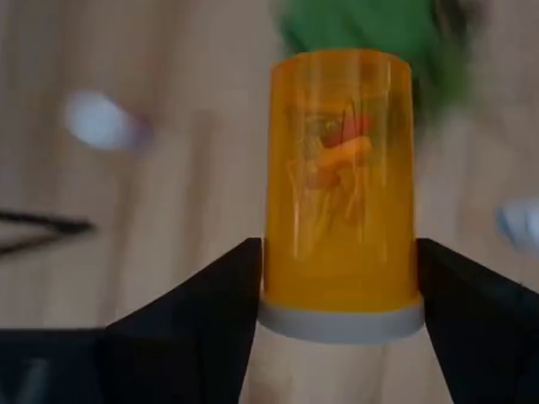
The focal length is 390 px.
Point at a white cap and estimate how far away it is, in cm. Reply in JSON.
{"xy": [100, 124], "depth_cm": 29.4}
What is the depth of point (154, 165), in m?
0.374
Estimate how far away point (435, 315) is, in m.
0.092
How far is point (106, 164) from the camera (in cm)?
37.1
